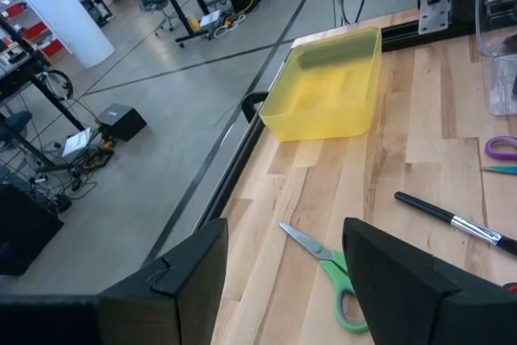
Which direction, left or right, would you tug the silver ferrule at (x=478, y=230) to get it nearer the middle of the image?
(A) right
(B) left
(B)

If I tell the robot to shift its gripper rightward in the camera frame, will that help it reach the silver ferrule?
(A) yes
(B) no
(A)

